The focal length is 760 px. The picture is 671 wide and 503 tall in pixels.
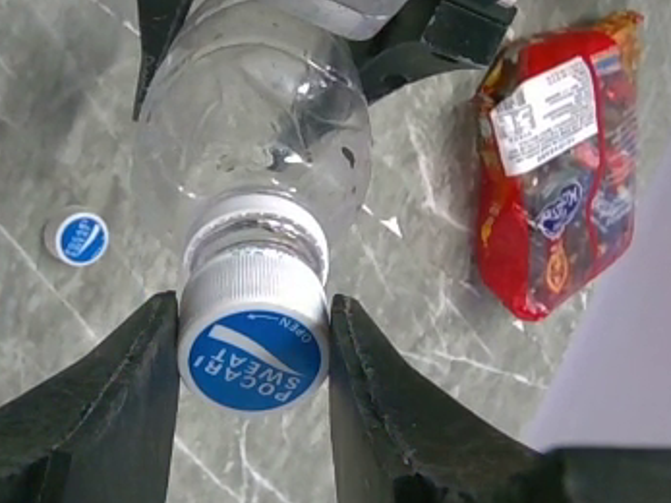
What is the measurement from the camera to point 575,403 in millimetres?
742

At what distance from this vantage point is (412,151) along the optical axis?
55.1cm

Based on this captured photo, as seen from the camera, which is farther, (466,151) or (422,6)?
(466,151)

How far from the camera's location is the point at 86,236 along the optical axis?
39.0 centimetres

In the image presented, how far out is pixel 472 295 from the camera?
635 millimetres

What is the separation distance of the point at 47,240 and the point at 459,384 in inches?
15.06

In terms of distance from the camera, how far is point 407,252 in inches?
22.51

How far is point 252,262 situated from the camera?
0.452 ft

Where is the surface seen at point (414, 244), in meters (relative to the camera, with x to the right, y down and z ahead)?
(0.058, -0.006, 0.576)

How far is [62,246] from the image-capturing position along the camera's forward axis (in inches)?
15.13

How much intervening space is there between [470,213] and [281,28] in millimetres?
442

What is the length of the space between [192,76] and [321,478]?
0.451 m

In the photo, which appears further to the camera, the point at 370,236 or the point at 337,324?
the point at 370,236

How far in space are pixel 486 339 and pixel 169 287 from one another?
0.316m

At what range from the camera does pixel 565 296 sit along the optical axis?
608 millimetres

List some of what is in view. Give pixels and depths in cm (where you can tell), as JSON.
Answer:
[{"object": "clear plastic bottle", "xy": [246, 118]}, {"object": "blue cap", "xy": [252, 360], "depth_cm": 13.4}]

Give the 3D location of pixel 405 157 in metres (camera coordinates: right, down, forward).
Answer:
(0.049, -0.067, 0.546)

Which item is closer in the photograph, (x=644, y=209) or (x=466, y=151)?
(x=466, y=151)
